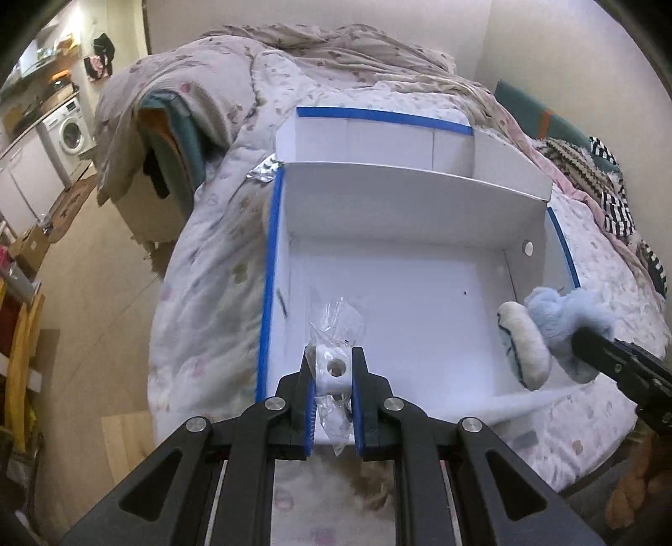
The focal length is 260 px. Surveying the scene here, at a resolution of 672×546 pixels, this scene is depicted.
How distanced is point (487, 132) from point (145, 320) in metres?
1.555

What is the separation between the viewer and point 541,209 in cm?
24.7

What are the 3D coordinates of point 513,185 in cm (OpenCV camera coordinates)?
(28.3, -15.9, 31.3)

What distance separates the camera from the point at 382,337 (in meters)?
0.286

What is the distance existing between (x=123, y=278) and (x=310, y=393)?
1.213m

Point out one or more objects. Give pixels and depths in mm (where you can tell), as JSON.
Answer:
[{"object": "crumpled duvet", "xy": [336, 55]}, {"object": "patterned bedspread", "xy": [209, 269], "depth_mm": 320}, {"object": "plush", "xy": [558, 323]}, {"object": "white cardboard box", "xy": [402, 303], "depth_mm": 304}]

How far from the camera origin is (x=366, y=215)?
0.291 m

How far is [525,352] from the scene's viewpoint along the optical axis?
0.410 ft

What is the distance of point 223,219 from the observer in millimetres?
380

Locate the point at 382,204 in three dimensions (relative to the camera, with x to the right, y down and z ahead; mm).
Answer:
(54, -89, 272)

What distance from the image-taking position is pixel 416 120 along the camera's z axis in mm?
387

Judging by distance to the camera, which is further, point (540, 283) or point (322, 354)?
point (540, 283)

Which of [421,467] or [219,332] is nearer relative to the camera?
[421,467]

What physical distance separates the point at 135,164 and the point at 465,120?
42.26 inches

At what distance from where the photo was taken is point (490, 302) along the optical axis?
0.311 metres

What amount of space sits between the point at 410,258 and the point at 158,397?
370 millimetres

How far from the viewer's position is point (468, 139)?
39.7 cm

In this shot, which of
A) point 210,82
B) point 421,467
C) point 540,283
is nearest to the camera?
point 421,467
